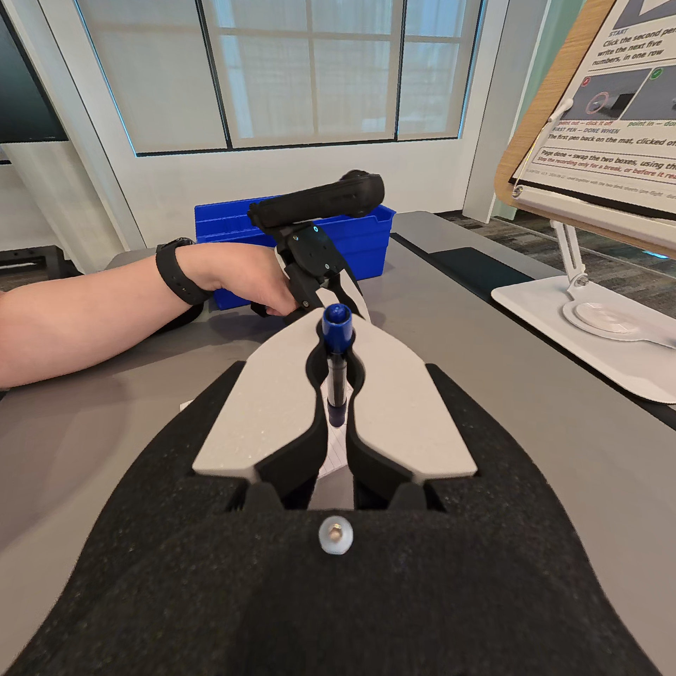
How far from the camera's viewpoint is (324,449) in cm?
7.7

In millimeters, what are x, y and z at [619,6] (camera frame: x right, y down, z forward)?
(261, -308, 263)

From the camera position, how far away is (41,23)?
5.345ft

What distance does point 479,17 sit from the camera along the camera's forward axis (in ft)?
7.966

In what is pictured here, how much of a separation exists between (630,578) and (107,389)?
1.412 feet

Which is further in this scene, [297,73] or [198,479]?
[297,73]

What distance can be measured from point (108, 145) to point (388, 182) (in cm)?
234.9

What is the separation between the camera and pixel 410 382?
3.41 inches

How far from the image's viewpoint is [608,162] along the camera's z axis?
257 mm

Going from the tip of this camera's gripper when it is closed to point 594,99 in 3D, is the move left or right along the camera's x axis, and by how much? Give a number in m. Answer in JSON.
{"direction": "right", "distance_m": 0.250}

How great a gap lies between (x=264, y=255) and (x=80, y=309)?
0.183 meters

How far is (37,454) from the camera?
23.5 cm

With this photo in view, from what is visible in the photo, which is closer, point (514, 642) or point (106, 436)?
point (514, 642)

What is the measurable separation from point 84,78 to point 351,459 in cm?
300.7

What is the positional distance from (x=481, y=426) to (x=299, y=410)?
48mm

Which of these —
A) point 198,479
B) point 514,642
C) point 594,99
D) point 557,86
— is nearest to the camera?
point 514,642

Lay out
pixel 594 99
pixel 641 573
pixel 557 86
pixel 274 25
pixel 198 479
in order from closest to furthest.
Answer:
1. pixel 198 479
2. pixel 641 573
3. pixel 594 99
4. pixel 557 86
5. pixel 274 25

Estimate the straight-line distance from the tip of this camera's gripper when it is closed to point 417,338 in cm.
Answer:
22.1

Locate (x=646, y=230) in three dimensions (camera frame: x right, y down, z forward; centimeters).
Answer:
(23.5, -8.2, 21.6)

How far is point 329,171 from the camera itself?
2.671 metres

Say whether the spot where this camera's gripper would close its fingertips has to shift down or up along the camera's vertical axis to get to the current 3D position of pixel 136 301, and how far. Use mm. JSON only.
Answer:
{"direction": "up", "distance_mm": 26}

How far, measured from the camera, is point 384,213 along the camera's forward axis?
0.443 m

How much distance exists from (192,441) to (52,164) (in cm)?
283.1

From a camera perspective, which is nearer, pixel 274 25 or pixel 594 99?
pixel 594 99

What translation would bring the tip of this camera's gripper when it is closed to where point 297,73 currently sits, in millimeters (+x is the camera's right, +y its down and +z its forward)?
(-323, -2095, 2117)

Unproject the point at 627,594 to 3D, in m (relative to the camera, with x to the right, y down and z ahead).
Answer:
(0.160, 0.142, 0.157)

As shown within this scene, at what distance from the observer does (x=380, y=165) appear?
2789 millimetres
